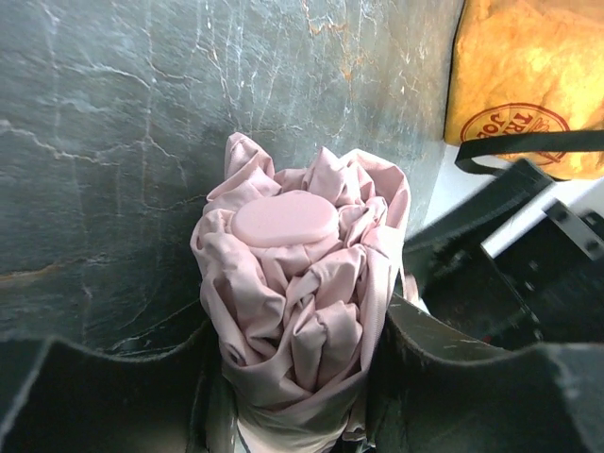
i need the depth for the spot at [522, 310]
Estimated at 7.2 in.
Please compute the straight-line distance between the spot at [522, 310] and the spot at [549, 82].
They're about 18.0 in apart.
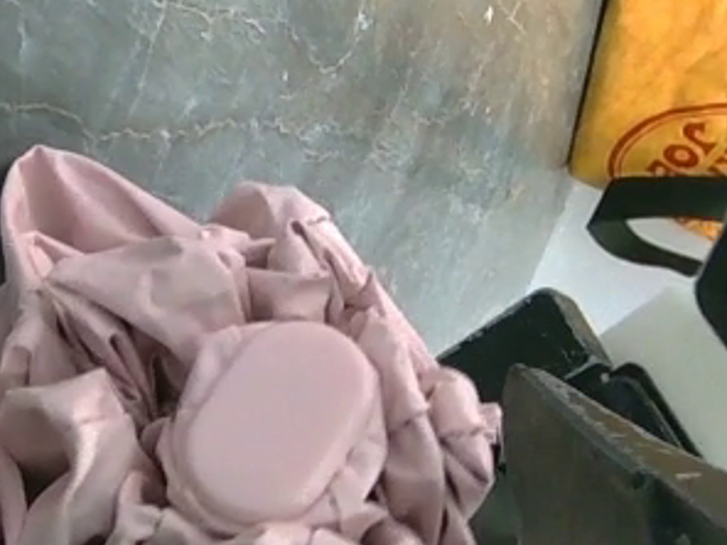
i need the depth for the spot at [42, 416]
Estimated at 4.2 in.
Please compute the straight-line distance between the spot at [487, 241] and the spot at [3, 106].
They're about 17.1 in apart.
